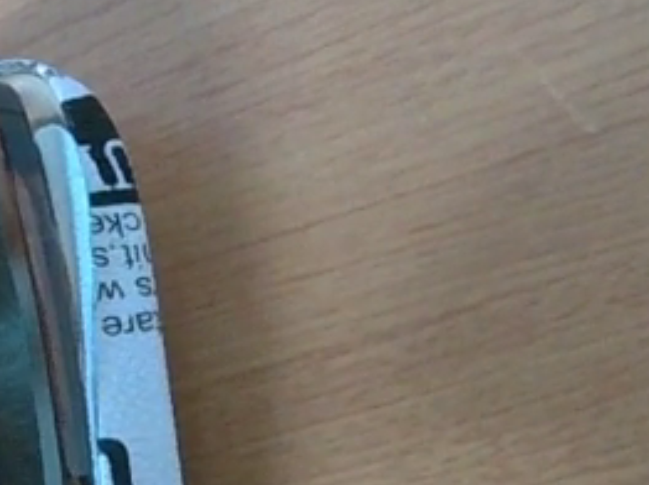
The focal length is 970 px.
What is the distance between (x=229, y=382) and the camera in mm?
135

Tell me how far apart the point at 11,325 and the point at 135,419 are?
20mm

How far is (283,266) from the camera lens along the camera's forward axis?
5.27 inches

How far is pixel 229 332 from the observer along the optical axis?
0.447ft

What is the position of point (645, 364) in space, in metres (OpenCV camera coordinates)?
(0.037, 0.014, 0.115)

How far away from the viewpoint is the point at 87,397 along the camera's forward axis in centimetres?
10.2

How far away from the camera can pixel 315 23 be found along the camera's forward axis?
0.136m

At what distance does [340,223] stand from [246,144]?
0.019m

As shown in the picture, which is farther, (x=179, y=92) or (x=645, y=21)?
(x=179, y=92)

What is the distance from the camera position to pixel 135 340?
0.342ft

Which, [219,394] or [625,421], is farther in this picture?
[219,394]

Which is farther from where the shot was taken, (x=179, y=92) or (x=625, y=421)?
(x=179, y=92)

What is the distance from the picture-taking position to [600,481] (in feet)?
0.380

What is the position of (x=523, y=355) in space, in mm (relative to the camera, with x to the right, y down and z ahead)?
(24, 14, 121)

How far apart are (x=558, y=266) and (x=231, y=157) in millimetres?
48

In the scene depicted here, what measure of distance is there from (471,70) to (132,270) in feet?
0.168

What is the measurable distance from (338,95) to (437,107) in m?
0.014

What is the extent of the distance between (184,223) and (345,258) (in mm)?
26

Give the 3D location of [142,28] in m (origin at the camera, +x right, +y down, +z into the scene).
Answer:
(-0.028, -0.032, 0.147)

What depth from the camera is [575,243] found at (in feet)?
0.392

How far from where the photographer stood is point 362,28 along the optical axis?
0.436 ft
